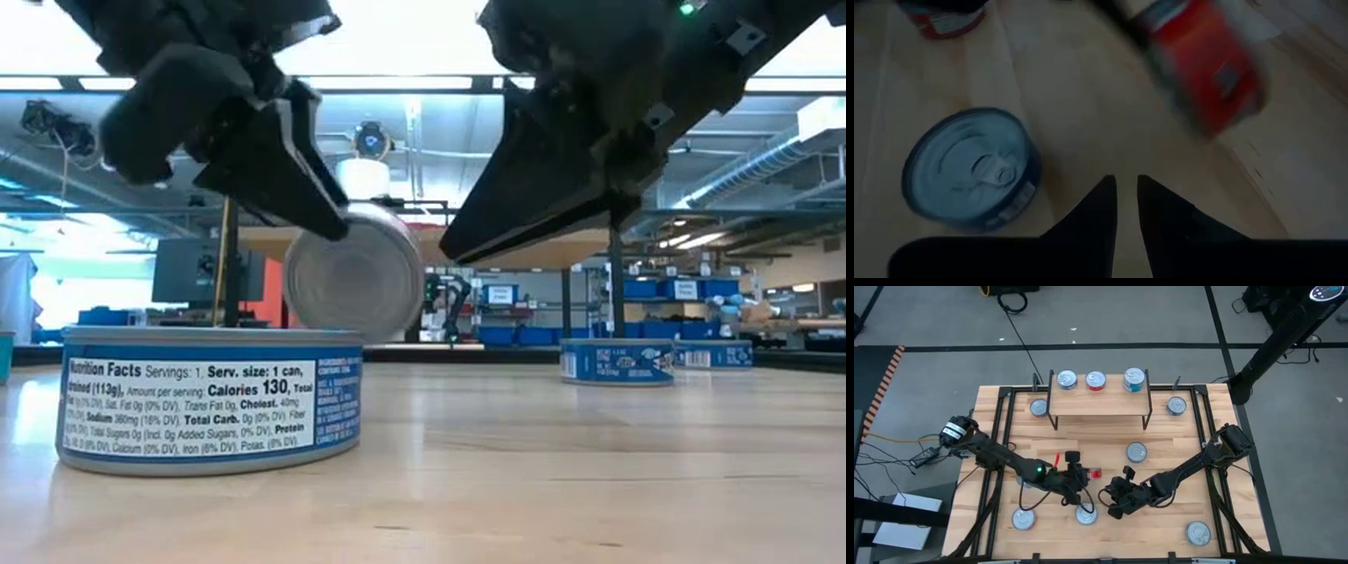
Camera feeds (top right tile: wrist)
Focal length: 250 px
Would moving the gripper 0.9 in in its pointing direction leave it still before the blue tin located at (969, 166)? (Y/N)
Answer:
Y.
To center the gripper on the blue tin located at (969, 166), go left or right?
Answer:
Left.
